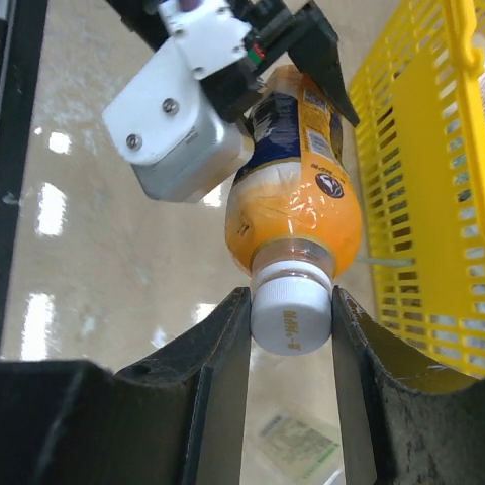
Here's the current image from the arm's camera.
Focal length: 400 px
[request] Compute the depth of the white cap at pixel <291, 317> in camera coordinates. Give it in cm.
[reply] 14cm.
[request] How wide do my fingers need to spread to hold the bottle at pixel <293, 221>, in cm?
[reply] 6cm.
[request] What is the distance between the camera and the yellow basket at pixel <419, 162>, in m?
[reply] 0.40m.
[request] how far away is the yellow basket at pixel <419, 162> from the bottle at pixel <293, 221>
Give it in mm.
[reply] 279mm.
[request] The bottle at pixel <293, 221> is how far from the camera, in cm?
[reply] 16cm.
